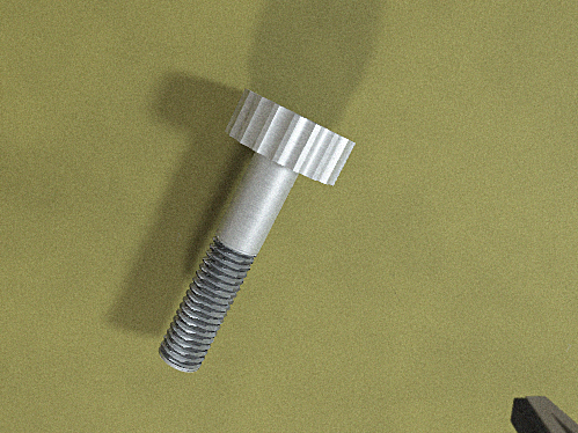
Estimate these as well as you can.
the bolt @ (249, 217) distance from viewpoint:
18.2 cm
far object point (37, 64) vs point (358, 365):
point (358, 365)
point (144, 349) distance from lens:
21.7 cm
